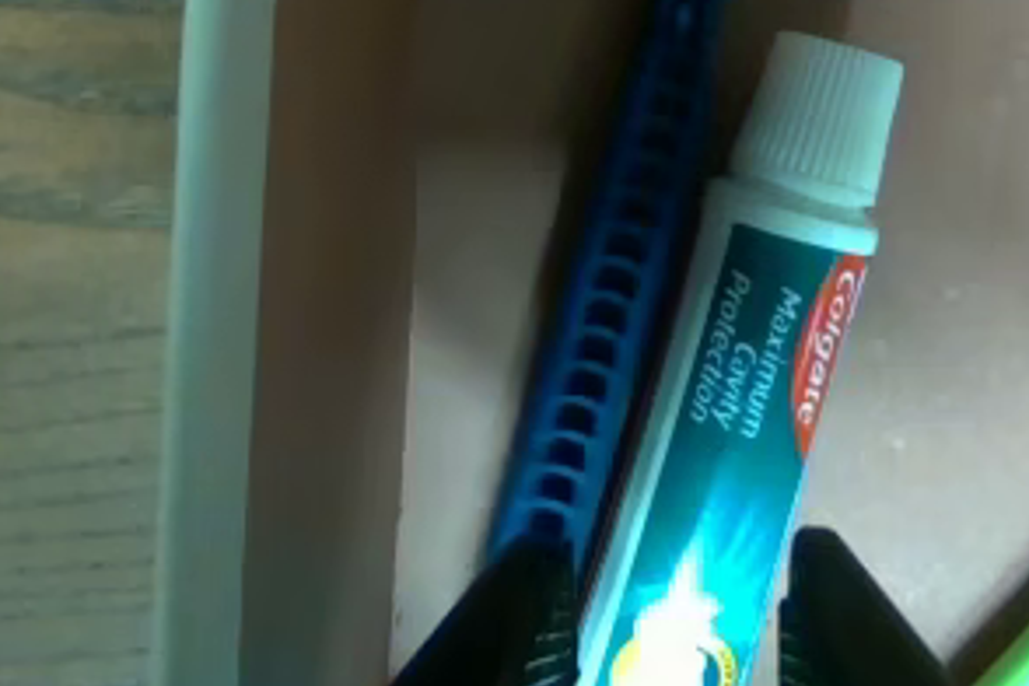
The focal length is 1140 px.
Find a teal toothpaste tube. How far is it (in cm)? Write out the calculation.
Pixel: (785, 236)
Edges: (649, 411), (807, 456)
Apparent size = √((807 - 649)² + (456 - 411)²) = 164 px
Physical size ≈ 1.9 cm
Depth = focal length × physical size / apparent size = 1140 × 1.9 / 164 = 13.2 cm
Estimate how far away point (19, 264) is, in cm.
14.2
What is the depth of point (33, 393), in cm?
14.3
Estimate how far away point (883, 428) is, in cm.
15.3
